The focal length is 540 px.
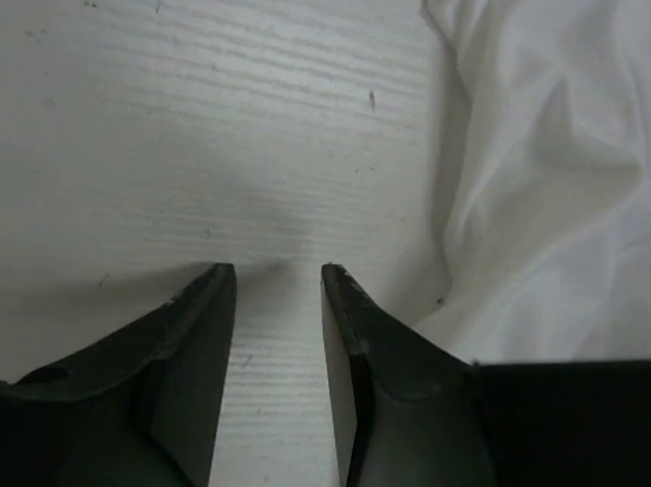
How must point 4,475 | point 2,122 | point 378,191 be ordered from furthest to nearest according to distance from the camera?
point 378,191 → point 2,122 → point 4,475

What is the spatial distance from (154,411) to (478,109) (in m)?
0.141

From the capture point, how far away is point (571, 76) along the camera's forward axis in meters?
0.194

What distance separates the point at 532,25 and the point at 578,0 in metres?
0.024

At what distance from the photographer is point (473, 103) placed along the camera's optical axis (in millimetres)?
177

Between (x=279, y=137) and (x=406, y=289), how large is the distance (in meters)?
0.069

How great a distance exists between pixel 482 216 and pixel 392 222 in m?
0.031

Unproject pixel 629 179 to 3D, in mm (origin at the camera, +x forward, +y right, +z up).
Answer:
(180, 99, 21)

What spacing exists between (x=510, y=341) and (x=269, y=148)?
104 mm

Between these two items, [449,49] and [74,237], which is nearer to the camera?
[74,237]

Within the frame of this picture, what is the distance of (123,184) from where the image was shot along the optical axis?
0.136 m

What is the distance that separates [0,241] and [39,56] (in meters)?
0.046

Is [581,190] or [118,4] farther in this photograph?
[581,190]

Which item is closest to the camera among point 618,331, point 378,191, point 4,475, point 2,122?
point 4,475

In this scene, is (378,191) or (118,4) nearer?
(118,4)

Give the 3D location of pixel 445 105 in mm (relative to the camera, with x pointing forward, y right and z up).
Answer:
(177, 39, 45)

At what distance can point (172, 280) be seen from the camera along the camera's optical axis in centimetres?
14.7

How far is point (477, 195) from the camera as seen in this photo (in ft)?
0.584

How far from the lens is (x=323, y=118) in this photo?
15.8 cm

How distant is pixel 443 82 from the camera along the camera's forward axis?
6.87 inches

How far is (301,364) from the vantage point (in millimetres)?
171

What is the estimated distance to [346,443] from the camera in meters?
0.100

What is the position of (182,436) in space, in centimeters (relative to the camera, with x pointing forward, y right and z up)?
(9.5, -2.5, -3.4)
